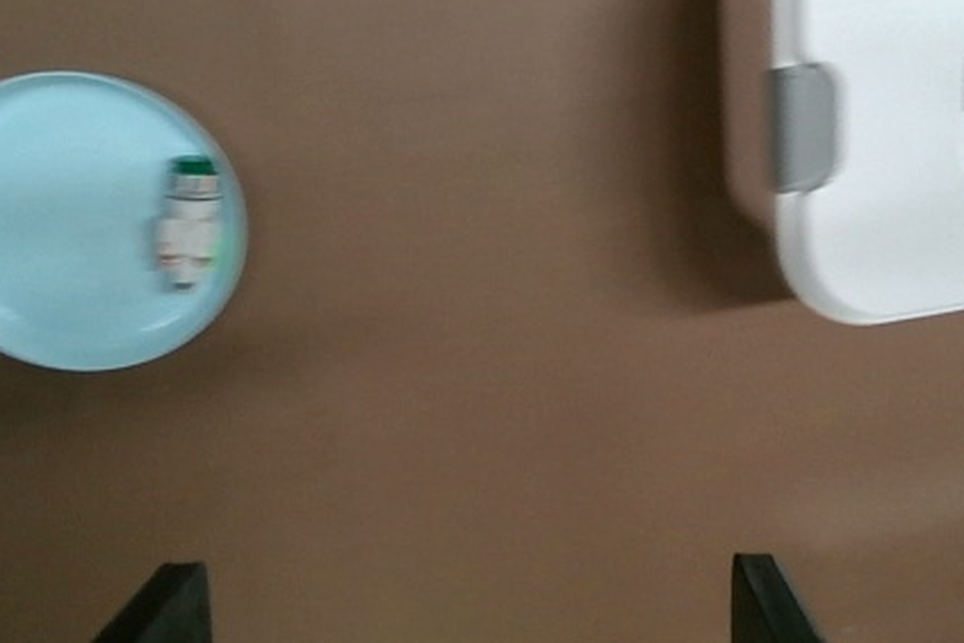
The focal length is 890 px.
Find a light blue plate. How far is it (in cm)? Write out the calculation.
Pixel: (35, 188)
Endpoints: (74, 74), (74, 368)
Size in the image = 368 - 74 = 294 px
Actual size ≈ 18.1 cm
Depth = focal length * actual size / size in the image = 890 * 18.1 / 294 = 54.8 cm
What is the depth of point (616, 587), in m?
0.686
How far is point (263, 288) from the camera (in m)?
0.570
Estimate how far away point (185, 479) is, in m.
0.594
